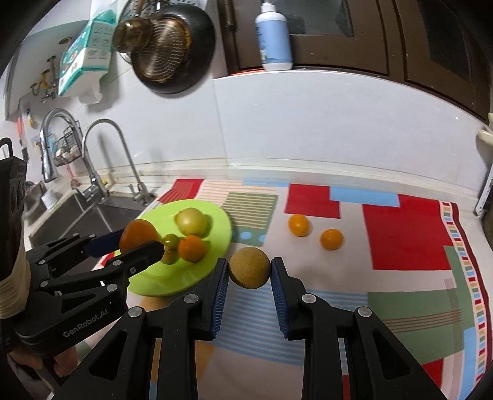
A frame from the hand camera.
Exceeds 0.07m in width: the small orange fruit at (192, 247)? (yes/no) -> no
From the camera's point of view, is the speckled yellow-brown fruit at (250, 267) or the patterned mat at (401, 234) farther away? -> patterned mat
